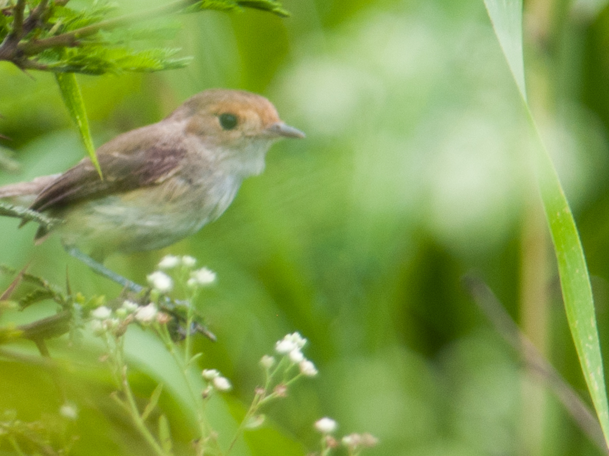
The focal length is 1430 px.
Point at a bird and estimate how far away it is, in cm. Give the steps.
Location: (157, 175)
Opposite edges: (38, 232), (284, 122)
Size in pixels = sqrt((284 - 38)**2 + (232 - 122)**2) = 269 px
True size ~ 7.4 cm
Distance = focal length * true size / size in pixels = 1430 * 7.4 / 269 = 39.3 cm
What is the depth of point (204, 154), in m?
0.390
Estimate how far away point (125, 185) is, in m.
0.396
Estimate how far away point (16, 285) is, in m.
0.305
